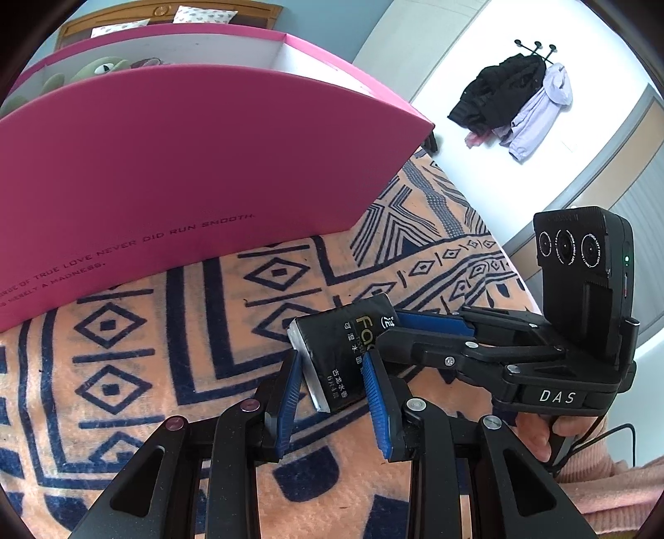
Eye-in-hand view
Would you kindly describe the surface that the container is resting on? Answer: It is resting on an orange-tan fabric with a dark blue geometric pattern.
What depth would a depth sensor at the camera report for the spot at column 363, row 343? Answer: The camera depth at the spot at column 363, row 343 is 13 centimetres.
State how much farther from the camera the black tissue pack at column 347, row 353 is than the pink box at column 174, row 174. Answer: Along the optical axis, the black tissue pack at column 347, row 353 is offset behind the pink box at column 174, row 174 by 5 centimetres.
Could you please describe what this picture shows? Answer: Black gripper jaws with blue pads hold a small black packet beside a large pink box on a patterned cloth, with a second hand-held gripper at the right and jackets hanging on the wall behind.
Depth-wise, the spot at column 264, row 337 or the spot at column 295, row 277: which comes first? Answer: Between the spot at column 264, row 337 and the spot at column 295, row 277, the one closer to the camera is the spot at column 264, row 337.
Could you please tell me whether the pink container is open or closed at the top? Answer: Open at the top
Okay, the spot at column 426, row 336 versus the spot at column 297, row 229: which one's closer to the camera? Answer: Of the spot at column 426, row 336 and the spot at column 297, row 229, the one in front from the camera's view is the spot at column 426, row 336.
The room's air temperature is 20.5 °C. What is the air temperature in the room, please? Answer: 20.5 °C
